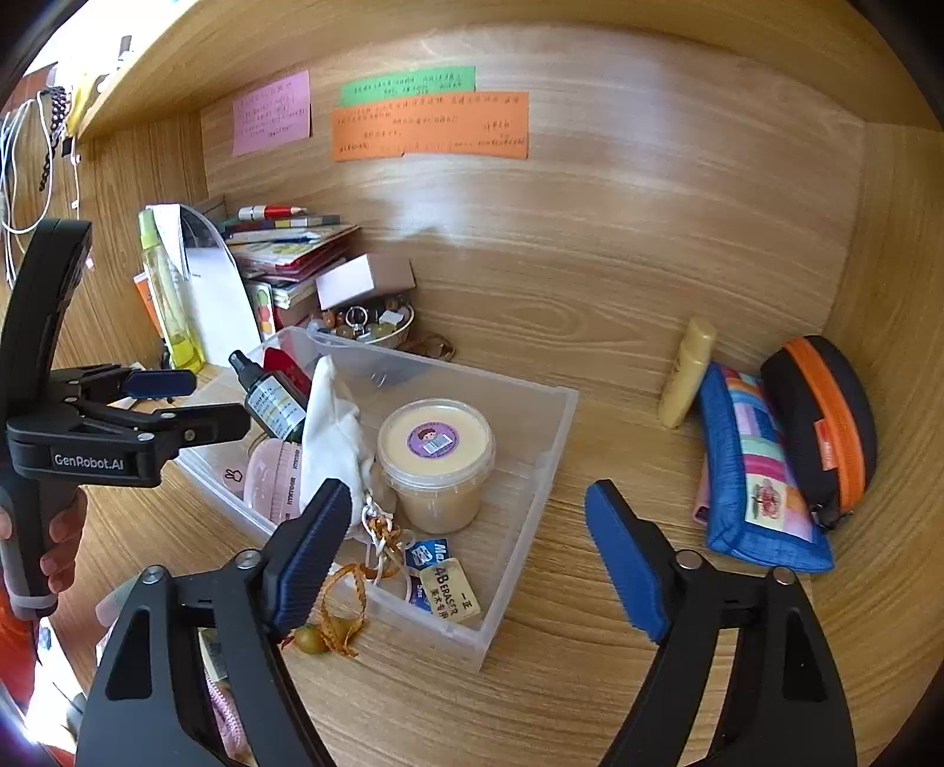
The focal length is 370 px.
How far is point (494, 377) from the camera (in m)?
0.241
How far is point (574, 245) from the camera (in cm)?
29.7
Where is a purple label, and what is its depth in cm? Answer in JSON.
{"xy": [434, 438], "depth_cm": 20.8}
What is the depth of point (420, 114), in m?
0.265
